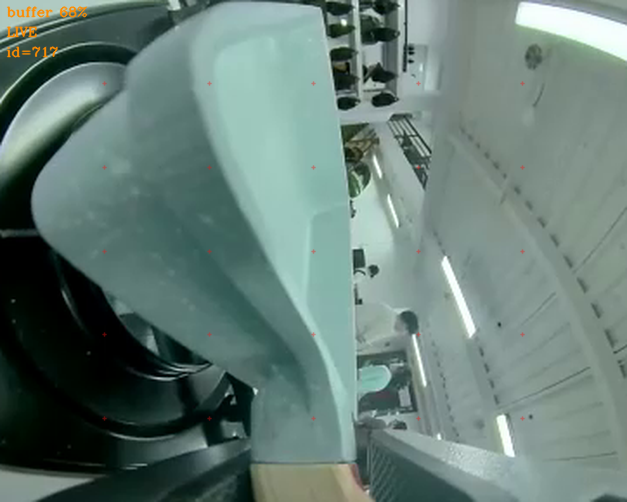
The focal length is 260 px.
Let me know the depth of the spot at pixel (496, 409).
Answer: Somewhere near 2.5m.
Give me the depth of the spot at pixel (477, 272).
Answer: Looks like 3.2m.
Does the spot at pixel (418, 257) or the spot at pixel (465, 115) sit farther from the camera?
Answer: The spot at pixel (418, 257) lies farther out.
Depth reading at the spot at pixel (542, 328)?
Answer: 1.9m or so.
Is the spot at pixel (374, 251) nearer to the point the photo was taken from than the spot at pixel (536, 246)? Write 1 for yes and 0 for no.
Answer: 0
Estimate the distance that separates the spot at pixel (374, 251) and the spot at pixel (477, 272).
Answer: About 1.8m.
